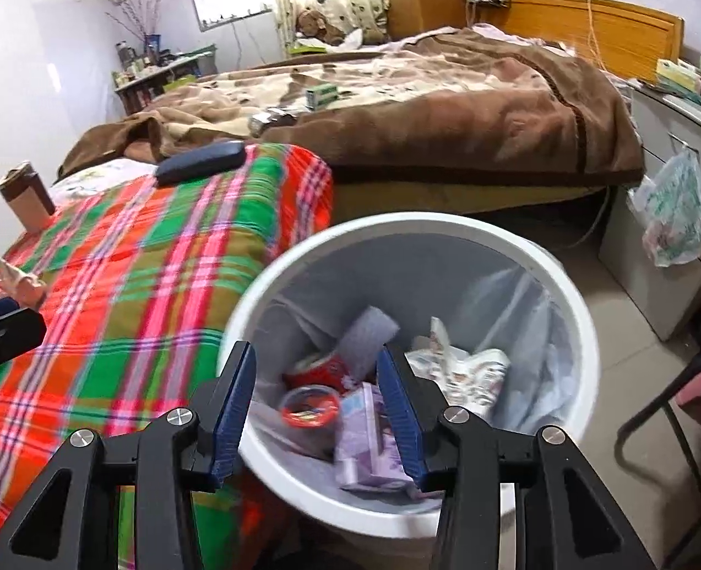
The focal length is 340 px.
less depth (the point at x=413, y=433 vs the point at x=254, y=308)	The point at x=413, y=433
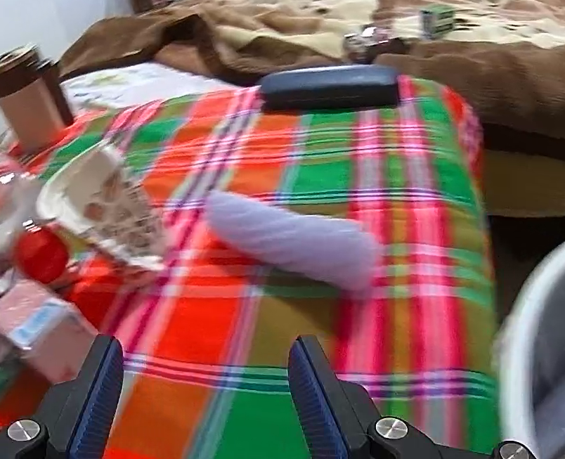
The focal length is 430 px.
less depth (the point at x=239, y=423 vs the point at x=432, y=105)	The point at x=239, y=423
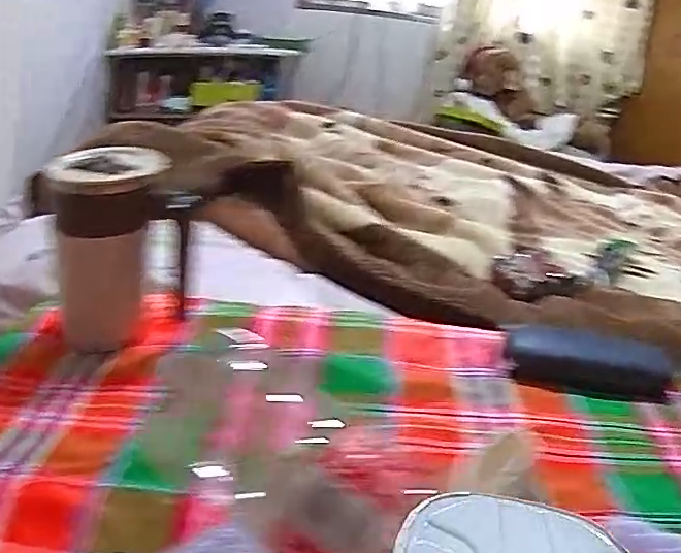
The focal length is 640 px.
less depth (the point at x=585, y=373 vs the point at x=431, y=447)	The point at x=431, y=447
